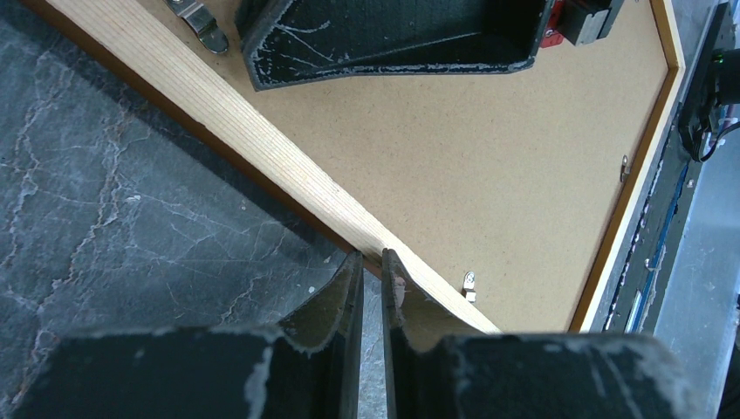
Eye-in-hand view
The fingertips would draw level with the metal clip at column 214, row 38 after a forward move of 33 millimeters.
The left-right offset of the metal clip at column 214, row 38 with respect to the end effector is 47 millimeters to the left.
